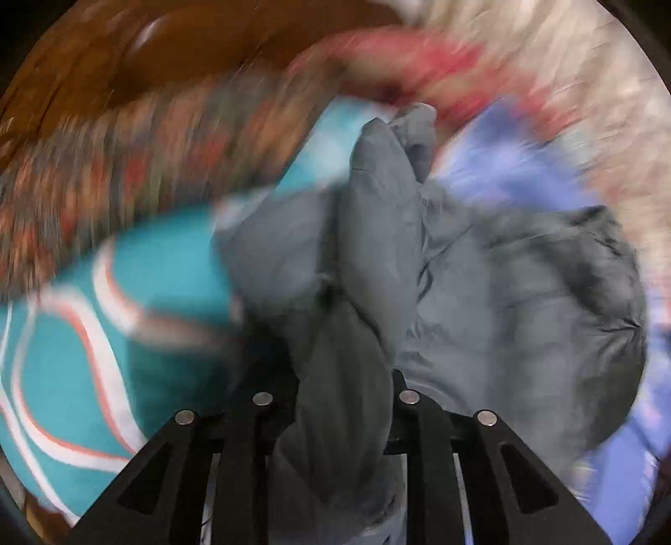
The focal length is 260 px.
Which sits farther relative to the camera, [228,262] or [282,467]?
[228,262]

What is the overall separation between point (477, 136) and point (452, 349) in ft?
0.990

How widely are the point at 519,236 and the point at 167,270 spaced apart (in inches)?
12.58

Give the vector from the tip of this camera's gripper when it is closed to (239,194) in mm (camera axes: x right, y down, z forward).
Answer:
(-61, -92, 17)

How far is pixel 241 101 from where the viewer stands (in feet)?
0.441

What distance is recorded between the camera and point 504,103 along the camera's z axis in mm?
253

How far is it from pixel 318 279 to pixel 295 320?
21mm

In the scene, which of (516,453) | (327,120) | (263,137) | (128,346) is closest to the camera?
(516,453)

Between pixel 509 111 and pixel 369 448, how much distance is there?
446 mm

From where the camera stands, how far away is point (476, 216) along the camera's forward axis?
24.7 centimetres

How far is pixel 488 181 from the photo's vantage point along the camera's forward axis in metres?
0.295

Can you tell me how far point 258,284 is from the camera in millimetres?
124

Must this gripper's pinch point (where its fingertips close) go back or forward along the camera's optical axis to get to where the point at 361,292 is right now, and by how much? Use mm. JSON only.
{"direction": "back", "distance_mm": 28}

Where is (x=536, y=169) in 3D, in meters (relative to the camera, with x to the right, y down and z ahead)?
(0.302, -0.174, 0.271)

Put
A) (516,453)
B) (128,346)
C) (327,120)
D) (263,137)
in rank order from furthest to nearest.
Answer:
(327,120) → (263,137) → (128,346) → (516,453)

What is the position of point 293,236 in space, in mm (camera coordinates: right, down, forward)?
(-22, -25, 129)

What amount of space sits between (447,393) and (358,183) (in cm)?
13.6

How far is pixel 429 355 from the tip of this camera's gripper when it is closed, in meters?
0.064

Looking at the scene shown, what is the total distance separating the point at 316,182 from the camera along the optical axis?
0.622 feet

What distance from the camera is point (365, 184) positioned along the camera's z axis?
4.56 inches

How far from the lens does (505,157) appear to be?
28.4cm

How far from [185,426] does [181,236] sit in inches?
4.33

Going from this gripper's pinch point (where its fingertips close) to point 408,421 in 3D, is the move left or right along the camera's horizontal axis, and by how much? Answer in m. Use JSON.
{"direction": "right", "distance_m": 0.024}

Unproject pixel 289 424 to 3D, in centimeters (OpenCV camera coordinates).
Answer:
(-1.6, 4.6, 7.4)

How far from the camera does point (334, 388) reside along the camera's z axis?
82 millimetres

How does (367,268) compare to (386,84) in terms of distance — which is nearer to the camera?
(367,268)

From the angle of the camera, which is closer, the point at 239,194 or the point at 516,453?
the point at 516,453
